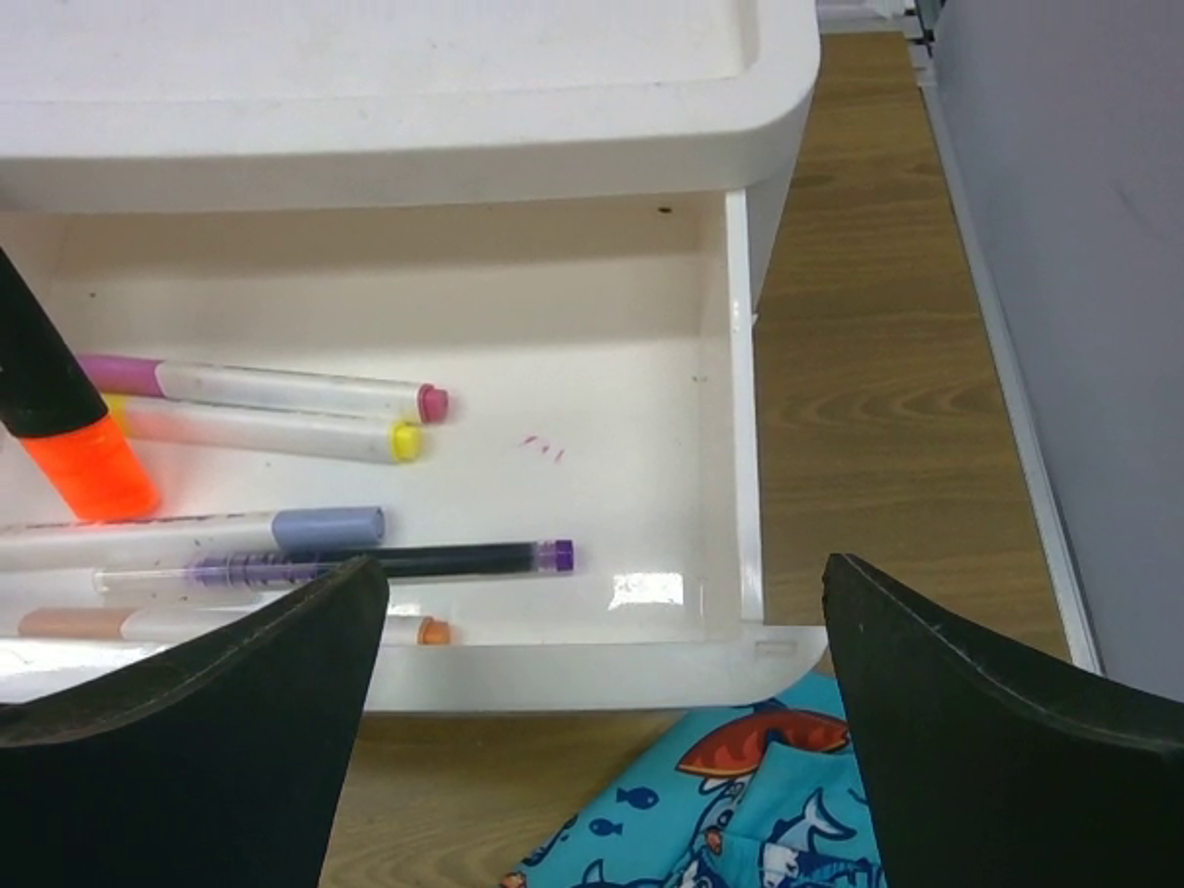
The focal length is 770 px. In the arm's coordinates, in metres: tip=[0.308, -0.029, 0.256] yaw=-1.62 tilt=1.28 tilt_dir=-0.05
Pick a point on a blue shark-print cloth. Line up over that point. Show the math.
Blue shark-print cloth: pixel (736, 832)
Where the gripper would land: (613, 652)
Gap right in the image: about 0.052 m
Gap up in the image: about -0.054 m
Image right, in the arm's axes = (cos(yaw), sin(yaw)) = (cos(-1.62), sin(-1.62)) = (-0.049, -0.999)
Image up, in the arm's axes = (-sin(yaw), cos(yaw)) = (0.999, -0.049)
Move = gap right * image right + gap up * image up = 0.052 * (-0.049, -0.999) + (-0.054) * (0.999, -0.049) = (-0.056, -0.049) m
New position = tip + move = (0.308, -0.029) + (-0.056, -0.049) = (0.252, -0.078) m
Length of the move = sqrt((-0.056)^2 + (-0.049)^2) = 0.074 m
Lined up already (within 0.02 m)? 0.074 >= 0.02, so no
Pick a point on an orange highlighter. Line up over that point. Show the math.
Orange highlighter: pixel (53, 411)
Where the gripper would land: (613, 652)
Gap right in the image: about -0.151 m
Gap up in the image: about 0.058 m
Image right, in the arm's axes = (cos(yaw), sin(yaw)) = (cos(-1.62), sin(-1.62)) = (-0.049, -0.999)
Image up, in the arm's axes = (-sin(yaw), cos(yaw)) = (0.999, -0.049)
Move = gap right * image right + gap up * image up = -0.151 * (-0.049, -0.999) + 0.058 * (0.999, -0.049) = (0.065, 0.148) m
New position = tip + move = (0.308, -0.029) + (0.065, 0.148) = (0.373, 0.119) m
Length of the move = sqrt(0.065^2 + 0.148^2) = 0.162 m
Lined up already (within 0.02 m)? 0.162 >= 0.02, so no
